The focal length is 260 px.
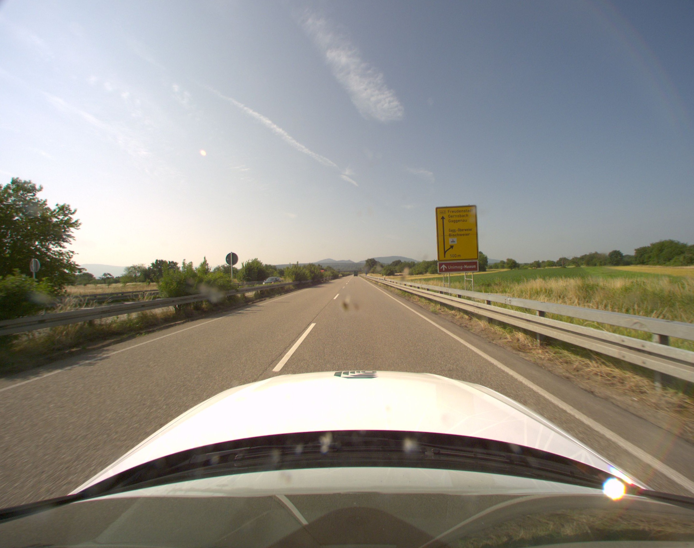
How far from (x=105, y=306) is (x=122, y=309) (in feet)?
2.14

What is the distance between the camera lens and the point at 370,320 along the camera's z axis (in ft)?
28.5

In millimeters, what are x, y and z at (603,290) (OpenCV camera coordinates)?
(14058, 1023, 14508)

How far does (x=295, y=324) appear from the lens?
801 centimetres

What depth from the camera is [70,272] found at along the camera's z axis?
26912 millimetres

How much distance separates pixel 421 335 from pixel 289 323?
4.09 metres

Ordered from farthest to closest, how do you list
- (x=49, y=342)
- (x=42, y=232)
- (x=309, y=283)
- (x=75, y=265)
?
1. (x=309, y=283)
2. (x=75, y=265)
3. (x=42, y=232)
4. (x=49, y=342)

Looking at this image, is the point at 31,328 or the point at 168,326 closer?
the point at 31,328

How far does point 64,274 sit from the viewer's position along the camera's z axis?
24495 mm

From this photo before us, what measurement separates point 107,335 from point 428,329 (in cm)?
882

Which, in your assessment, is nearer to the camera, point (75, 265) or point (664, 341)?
point (664, 341)

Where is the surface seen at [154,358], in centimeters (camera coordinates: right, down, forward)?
(-374, 160, 491)

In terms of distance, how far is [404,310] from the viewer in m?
11.0

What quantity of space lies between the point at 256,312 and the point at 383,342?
6750 millimetres

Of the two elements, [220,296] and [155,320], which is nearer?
[155,320]

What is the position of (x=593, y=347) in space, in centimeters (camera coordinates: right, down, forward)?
(336, 103, 362)

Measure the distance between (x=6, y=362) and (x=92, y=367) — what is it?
2.17m

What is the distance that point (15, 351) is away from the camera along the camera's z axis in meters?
5.15

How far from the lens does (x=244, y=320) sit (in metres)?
8.88

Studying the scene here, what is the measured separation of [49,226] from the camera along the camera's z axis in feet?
72.2

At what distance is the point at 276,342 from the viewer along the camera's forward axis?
232 inches

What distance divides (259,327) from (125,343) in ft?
9.81

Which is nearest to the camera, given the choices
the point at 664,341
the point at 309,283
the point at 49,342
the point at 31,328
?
the point at 664,341
